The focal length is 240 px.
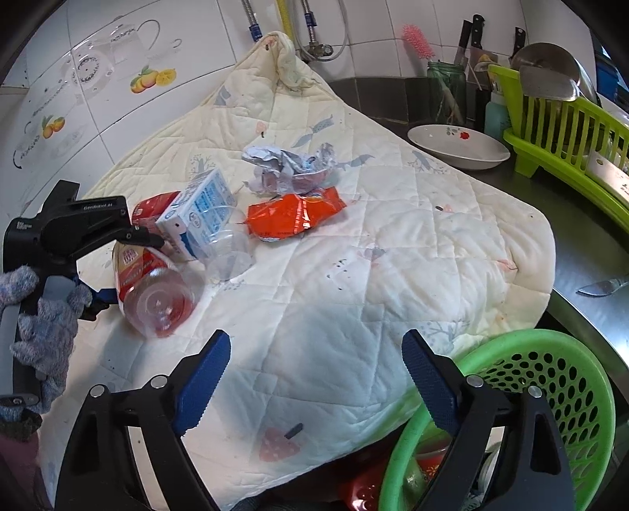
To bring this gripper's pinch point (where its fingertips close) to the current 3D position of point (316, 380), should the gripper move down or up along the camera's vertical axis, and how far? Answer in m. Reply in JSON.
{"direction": "down", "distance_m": 0.038}

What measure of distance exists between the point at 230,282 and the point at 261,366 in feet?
0.313

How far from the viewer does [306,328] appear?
17.6 centimetres

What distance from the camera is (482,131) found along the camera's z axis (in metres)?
0.386

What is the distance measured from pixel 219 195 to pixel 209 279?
114 mm

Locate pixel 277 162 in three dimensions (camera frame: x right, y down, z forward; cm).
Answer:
(-3.9, -11.3, 24.1)

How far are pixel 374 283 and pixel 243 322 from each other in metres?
0.111

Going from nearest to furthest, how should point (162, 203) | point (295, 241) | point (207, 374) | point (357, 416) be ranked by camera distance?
1. point (207, 374)
2. point (357, 416)
3. point (295, 241)
4. point (162, 203)

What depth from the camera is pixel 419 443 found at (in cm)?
14.3

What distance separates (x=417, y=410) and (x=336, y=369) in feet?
0.253

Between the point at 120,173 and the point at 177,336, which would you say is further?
the point at 120,173

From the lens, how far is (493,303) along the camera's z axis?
17.3 centimetres

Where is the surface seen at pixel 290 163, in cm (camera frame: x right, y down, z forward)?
(-2.4, -10.8, 23.5)

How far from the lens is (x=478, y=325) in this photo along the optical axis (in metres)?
0.180

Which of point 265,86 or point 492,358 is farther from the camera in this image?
point 265,86

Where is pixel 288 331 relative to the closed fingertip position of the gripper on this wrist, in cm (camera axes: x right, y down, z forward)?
(-2.0, 1.2, 4.7)

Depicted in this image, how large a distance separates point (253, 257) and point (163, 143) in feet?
1.151

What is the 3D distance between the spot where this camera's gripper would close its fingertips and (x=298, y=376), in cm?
4.5

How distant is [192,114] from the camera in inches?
14.39

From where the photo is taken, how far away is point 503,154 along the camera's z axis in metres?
0.278

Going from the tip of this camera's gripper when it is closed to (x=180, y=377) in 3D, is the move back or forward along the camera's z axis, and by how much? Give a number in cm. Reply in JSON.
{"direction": "back", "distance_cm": 5.9}

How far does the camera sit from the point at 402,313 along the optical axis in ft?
0.542

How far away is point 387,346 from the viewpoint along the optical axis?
6.01 inches

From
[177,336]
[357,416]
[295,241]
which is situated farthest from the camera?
[295,241]

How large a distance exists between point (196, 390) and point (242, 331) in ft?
0.376

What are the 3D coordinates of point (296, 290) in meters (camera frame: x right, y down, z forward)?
(-0.014, 0.019, 0.201)

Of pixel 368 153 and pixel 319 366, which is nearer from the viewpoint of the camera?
pixel 319 366
